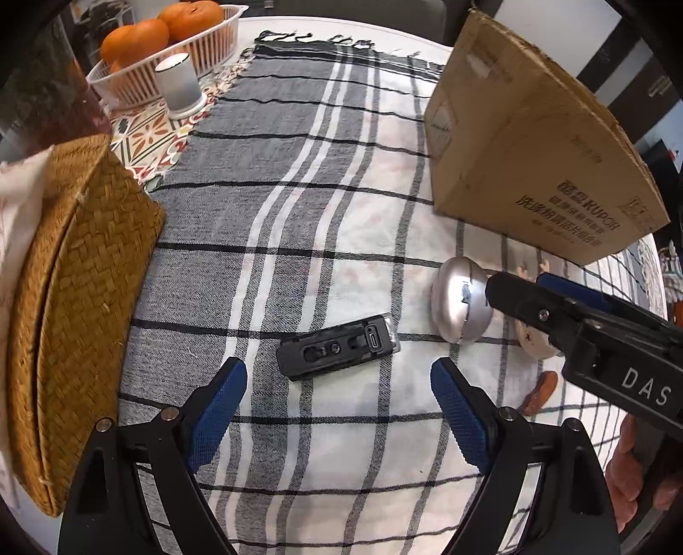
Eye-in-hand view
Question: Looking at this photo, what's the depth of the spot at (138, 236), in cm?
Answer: around 14.4 cm

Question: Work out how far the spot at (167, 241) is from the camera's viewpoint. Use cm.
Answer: around 17.3 cm

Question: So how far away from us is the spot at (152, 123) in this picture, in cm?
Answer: around 20.4 cm

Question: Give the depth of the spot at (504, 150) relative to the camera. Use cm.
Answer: around 11.7 cm

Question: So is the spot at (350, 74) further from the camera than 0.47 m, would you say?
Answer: no

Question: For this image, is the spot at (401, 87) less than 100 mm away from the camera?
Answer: no

